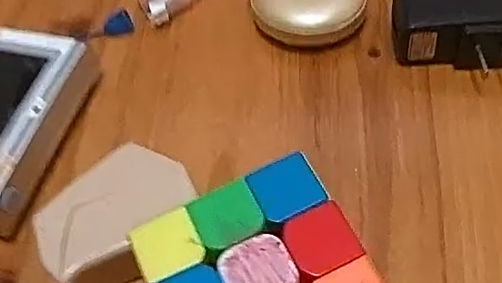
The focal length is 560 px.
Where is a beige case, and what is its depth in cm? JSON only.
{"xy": [110, 227], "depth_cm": 18.9}
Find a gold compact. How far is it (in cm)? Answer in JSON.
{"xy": [309, 1], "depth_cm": 24.8}
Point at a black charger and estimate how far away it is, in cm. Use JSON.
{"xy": [456, 23], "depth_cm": 22.5}
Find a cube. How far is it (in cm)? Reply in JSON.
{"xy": [263, 281], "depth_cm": 14.3}
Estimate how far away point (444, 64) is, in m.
0.24
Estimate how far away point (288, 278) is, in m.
0.14
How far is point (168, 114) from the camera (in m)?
0.24
